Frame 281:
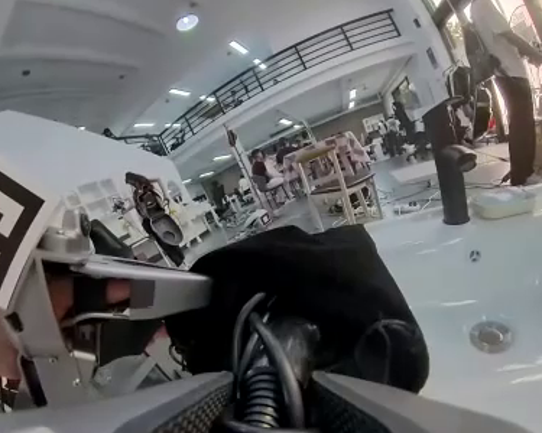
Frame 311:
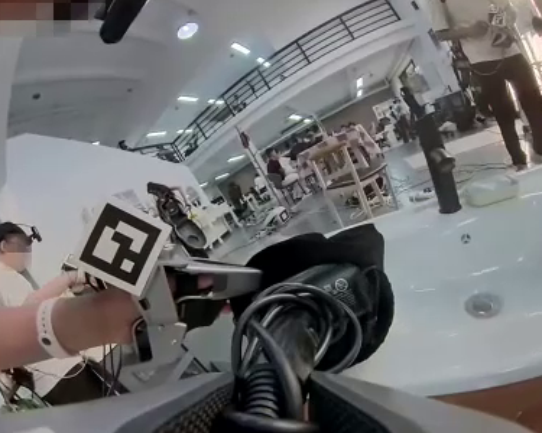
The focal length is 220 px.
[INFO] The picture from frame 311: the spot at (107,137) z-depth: 22 ft
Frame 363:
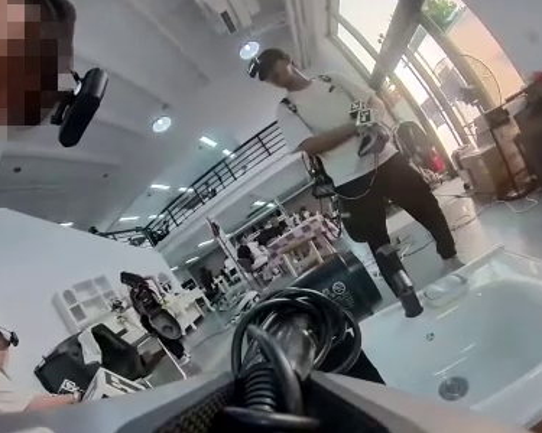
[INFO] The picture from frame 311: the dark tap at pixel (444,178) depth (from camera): 1 ft
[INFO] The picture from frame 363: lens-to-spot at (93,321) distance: 8 ft
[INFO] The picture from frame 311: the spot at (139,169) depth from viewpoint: 13 ft
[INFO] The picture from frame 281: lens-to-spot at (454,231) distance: 1 ft
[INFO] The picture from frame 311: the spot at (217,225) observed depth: 16 ft
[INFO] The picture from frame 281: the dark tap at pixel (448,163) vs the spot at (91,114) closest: the dark tap at pixel (448,163)
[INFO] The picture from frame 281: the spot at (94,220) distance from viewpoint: 5 ft
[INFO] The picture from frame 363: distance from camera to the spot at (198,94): 20 ft
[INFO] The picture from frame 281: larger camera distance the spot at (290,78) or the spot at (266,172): the spot at (290,78)
